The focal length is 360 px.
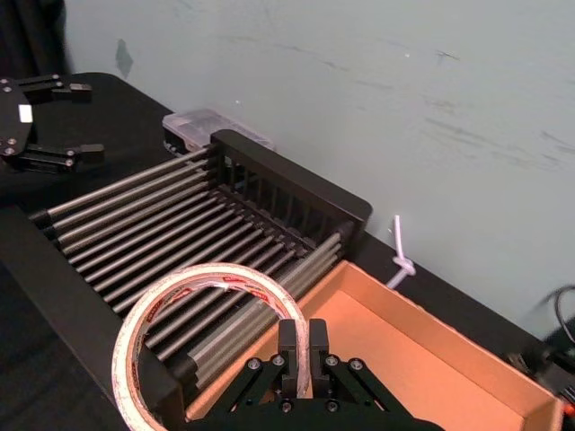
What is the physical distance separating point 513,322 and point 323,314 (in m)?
0.210

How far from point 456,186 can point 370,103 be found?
0.421 feet

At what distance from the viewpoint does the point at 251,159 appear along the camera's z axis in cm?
39.5

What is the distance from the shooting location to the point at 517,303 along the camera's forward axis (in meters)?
0.366

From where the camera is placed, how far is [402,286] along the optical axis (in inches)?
15.34

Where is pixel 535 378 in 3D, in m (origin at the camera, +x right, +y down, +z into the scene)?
(0.199, 0.128, 0.283)

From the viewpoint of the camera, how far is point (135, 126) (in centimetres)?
60.2

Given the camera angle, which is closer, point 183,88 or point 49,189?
point 49,189

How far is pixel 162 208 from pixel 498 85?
36.3 centimetres

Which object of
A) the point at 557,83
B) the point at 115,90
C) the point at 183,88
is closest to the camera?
the point at 557,83

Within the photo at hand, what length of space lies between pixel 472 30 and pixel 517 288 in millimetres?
253

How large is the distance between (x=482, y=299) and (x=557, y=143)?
18.4 centimetres

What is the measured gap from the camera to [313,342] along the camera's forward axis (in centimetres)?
16.4

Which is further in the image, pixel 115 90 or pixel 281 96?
pixel 115 90

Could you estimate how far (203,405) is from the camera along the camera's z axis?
23.5cm

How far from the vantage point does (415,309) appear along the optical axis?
32.0cm

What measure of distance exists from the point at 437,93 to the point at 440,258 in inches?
7.17

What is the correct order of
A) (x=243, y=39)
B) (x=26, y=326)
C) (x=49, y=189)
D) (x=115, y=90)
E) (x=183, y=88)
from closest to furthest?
(x=26, y=326), (x=49, y=189), (x=243, y=39), (x=183, y=88), (x=115, y=90)

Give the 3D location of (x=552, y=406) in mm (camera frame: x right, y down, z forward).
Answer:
(198, 140, 265)

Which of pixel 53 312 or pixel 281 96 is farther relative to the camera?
pixel 281 96

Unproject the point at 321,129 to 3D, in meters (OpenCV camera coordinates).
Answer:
(0.040, -0.117, 0.453)

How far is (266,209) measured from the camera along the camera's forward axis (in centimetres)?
44.7

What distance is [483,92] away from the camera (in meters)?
0.311
